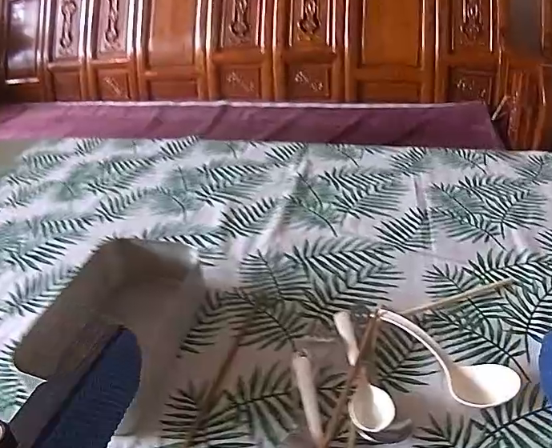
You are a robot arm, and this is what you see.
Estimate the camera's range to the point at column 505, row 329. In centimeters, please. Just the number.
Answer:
43
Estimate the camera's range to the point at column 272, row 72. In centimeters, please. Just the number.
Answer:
148
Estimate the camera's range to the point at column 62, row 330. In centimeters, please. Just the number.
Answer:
45
